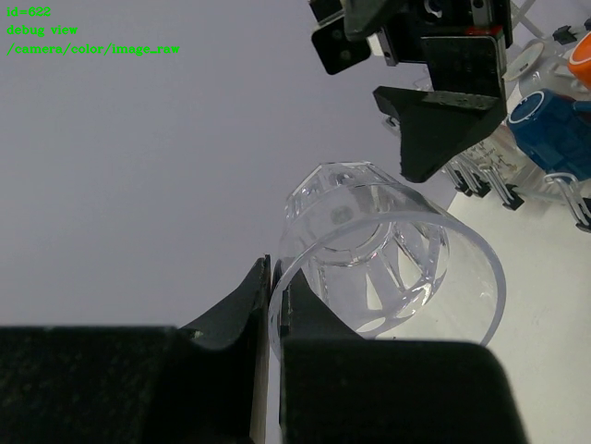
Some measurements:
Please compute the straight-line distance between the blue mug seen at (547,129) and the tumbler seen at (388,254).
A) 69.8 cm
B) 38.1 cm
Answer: B
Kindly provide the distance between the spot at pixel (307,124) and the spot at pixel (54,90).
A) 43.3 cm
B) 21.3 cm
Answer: A
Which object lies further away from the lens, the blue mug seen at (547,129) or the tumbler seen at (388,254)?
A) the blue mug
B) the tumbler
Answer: A
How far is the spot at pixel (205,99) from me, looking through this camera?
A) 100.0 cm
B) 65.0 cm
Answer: B
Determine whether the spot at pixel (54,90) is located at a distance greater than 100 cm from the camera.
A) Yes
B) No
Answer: B
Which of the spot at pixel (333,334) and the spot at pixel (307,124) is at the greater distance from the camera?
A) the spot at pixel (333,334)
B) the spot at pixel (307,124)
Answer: B
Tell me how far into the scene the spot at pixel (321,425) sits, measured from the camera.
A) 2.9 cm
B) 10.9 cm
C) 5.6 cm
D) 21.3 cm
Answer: A
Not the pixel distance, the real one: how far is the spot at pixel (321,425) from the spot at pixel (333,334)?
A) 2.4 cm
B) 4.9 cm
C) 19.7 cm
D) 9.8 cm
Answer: B
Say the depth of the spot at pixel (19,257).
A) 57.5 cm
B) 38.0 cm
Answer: A
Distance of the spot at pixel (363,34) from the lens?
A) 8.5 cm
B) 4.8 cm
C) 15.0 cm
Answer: C
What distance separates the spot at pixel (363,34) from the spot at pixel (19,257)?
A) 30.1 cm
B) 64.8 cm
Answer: B
